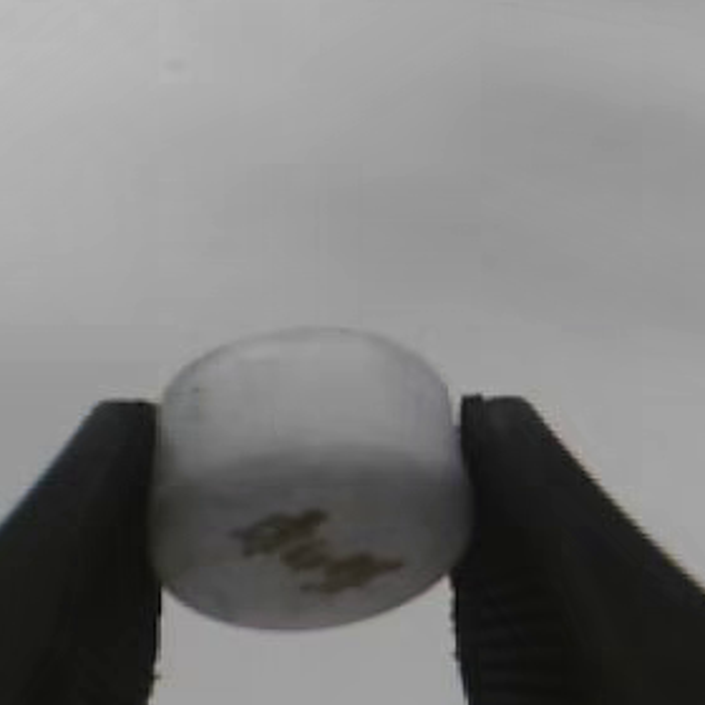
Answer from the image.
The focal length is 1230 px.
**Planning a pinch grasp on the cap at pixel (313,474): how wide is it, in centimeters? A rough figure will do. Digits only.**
3

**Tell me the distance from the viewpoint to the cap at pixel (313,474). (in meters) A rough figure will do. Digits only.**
0.10

